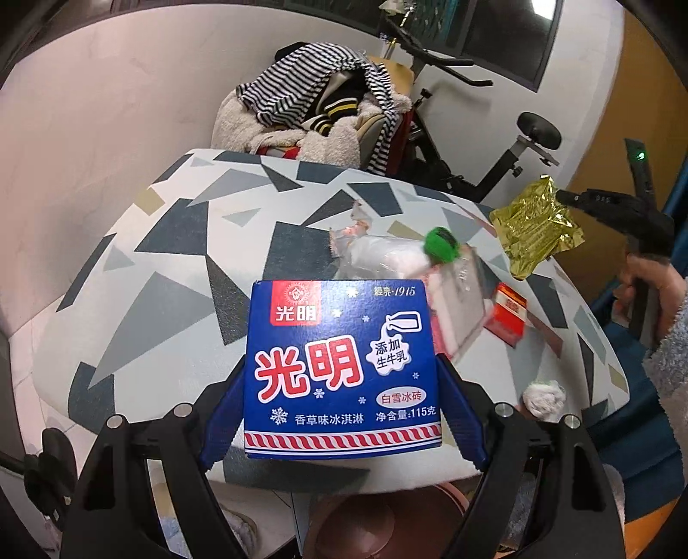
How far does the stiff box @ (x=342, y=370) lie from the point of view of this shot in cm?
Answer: 10.4 cm
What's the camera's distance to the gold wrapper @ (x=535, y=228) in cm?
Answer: 28.0 cm
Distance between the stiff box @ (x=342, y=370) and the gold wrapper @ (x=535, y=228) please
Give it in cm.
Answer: 33.3 cm
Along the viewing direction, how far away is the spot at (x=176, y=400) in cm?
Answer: 17.8 cm
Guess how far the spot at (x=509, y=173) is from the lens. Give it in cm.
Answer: 104.0 cm
